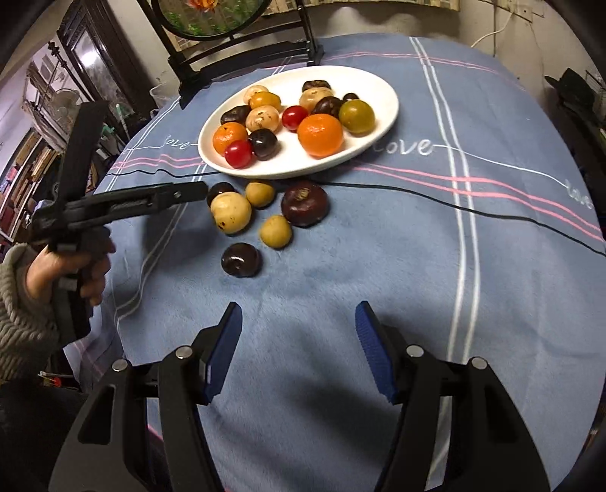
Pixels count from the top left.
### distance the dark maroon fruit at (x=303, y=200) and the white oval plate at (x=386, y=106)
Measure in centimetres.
15.9cm

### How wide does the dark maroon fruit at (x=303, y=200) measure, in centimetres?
4.1cm

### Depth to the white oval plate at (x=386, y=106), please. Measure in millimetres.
220mm

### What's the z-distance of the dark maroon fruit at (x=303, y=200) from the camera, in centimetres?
19.0cm

